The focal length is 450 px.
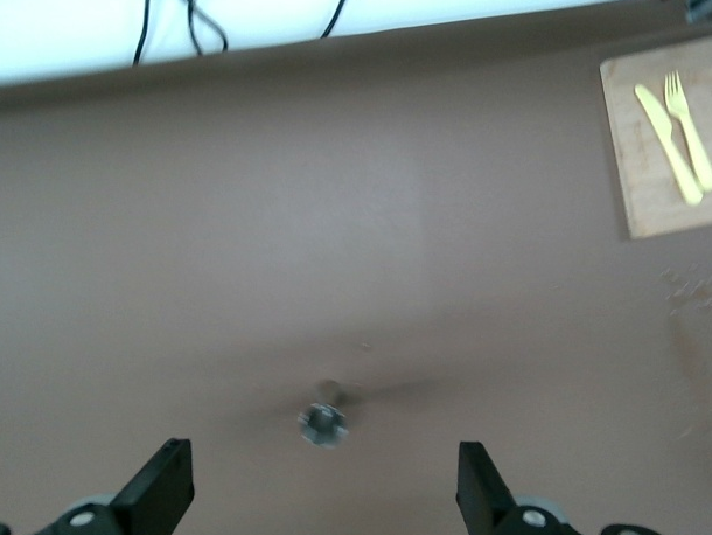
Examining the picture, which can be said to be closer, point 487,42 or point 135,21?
point 135,21

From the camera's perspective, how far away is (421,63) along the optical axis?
0.60 m

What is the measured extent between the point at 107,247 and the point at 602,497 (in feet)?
2.50

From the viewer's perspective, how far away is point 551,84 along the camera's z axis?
0.60 metres

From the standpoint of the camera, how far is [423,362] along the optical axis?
611 mm

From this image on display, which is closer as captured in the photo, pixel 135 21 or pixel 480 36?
pixel 135 21

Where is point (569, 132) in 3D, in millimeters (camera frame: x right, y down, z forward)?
(284, -180, 604)

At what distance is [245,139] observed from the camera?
23.46 inches

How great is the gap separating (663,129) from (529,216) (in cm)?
20.2

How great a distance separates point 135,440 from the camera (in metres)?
0.60

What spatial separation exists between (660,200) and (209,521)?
744mm

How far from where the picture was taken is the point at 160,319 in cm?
60.0

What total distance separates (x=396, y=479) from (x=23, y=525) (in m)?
0.51

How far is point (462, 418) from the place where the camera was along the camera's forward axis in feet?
2.02

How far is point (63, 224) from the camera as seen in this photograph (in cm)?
59.3

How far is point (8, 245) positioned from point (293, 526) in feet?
1.76

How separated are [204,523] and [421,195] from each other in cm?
53.7

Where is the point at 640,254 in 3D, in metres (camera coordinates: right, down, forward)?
(0.387, -0.018, 0.611)

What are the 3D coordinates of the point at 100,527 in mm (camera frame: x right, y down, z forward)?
(-57, 58, 99)

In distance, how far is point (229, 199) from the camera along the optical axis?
1.961 ft
